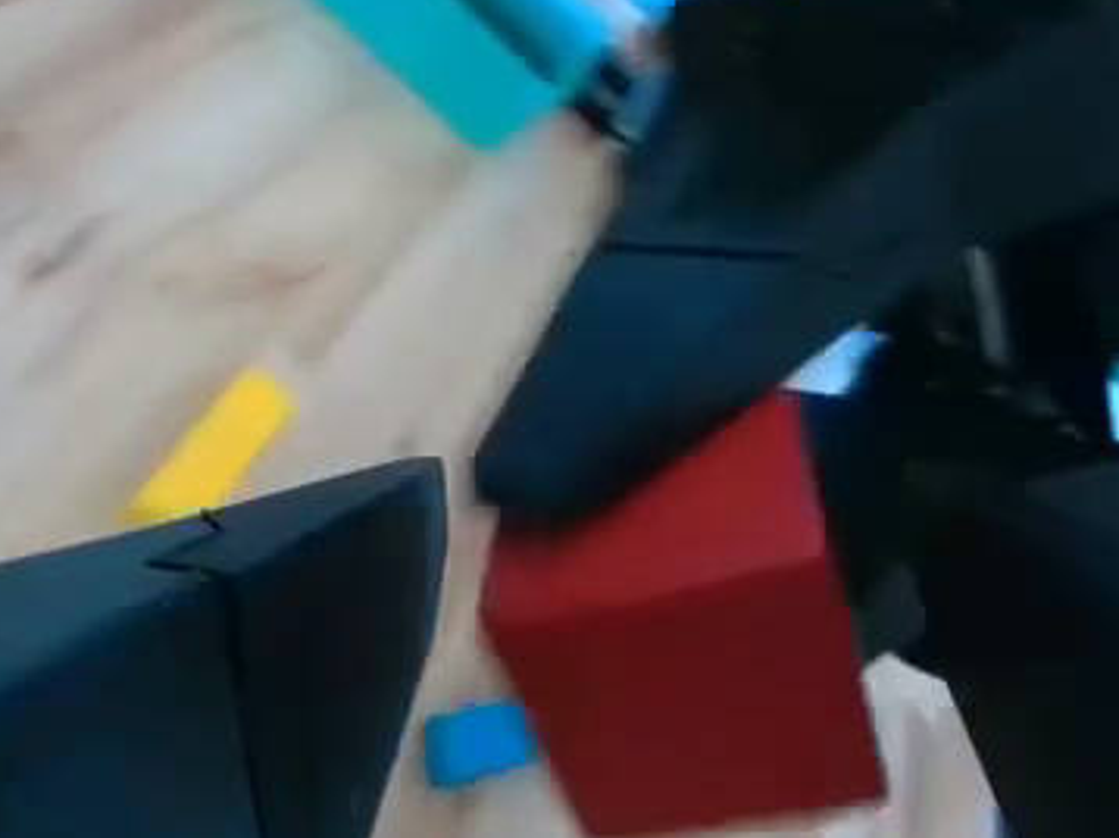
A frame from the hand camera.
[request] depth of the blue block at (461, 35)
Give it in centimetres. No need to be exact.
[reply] Close to 56cm.
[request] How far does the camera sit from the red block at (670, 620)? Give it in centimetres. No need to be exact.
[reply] I'd estimate 9cm.
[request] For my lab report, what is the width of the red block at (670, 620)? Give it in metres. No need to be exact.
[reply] Something like 0.03m.
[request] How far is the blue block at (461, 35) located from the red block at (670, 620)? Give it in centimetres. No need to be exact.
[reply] Around 52cm.
